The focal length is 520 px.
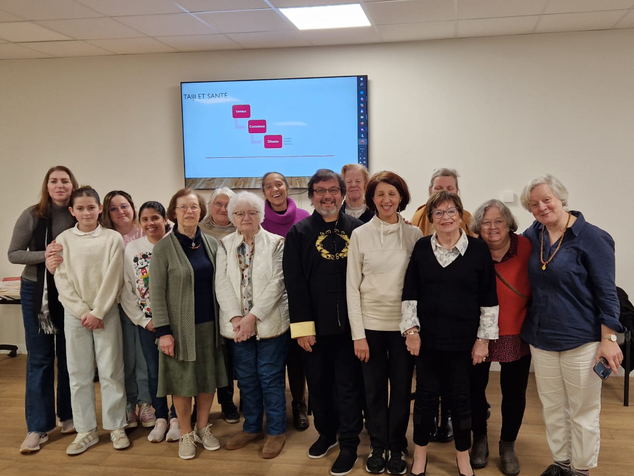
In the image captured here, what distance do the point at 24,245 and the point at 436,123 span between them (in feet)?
10.5

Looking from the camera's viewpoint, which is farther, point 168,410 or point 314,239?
point 168,410

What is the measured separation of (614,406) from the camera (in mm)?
3519

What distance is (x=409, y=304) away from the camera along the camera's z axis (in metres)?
2.44

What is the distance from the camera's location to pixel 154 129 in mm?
4915

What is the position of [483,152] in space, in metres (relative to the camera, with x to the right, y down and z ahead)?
(1.42, -0.72, 4.38)

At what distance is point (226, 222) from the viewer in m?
3.49

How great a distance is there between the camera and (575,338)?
228 centimetres

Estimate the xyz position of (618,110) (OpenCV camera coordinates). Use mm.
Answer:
(2432, -1028, 4116)

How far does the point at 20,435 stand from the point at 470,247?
2.98 m

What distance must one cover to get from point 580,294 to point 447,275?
23.5 inches

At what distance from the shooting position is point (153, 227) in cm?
300

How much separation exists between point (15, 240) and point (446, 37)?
349 centimetres

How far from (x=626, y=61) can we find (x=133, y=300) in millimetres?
4060

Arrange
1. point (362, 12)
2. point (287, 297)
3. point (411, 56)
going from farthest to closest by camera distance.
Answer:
point (411, 56) → point (362, 12) → point (287, 297)

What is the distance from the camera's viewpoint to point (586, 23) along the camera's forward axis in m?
3.91

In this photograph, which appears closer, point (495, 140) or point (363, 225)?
point (363, 225)

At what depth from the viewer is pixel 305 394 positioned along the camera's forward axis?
3.89m

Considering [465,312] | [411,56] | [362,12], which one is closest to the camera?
[465,312]

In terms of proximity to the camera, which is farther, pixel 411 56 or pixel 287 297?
pixel 411 56

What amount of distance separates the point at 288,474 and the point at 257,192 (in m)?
2.67

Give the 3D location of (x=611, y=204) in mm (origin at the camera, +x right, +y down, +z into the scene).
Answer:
(2427, -277, 4180)

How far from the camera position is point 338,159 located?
15.0 ft
